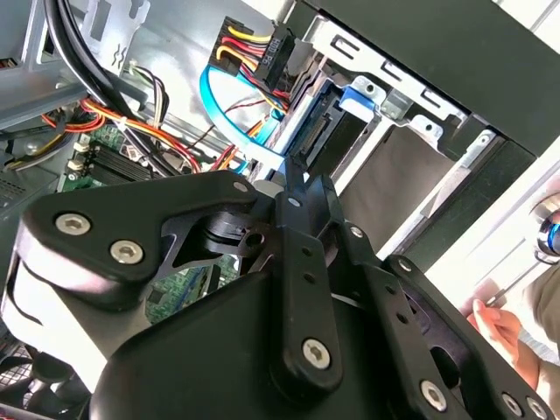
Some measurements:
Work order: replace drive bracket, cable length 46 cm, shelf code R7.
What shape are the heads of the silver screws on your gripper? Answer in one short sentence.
The screw heads are round.
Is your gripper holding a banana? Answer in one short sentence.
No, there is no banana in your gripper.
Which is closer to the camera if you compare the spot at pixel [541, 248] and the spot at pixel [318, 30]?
the spot at pixel [318, 30]
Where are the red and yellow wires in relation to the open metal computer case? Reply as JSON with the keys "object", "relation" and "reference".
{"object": "red and yellow wires", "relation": "in", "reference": "open metal computer case"}
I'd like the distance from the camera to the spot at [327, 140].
179 mm
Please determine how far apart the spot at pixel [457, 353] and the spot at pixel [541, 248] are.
365 mm
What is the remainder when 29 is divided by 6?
The remainder is 5.
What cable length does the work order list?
46 cm
